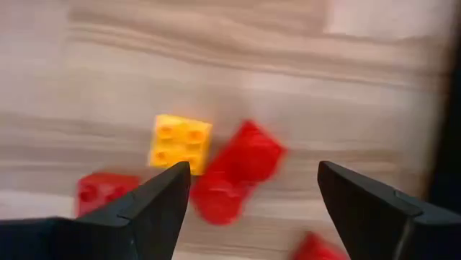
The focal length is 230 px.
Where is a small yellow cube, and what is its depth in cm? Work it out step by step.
Pixel: (180, 144)
Opposite edges: (152, 138), (207, 150)
Span in pixels = √((207 - 152)² + (150 - 138)²) = 56 px
Physical span ≈ 3.3 cm
Distance from the camera = focal length · physical span / span in pixels = 230 · 3.3 / 56 = 13.6 cm
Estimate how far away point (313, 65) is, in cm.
16.0
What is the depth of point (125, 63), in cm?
15.8
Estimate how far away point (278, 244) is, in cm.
17.1
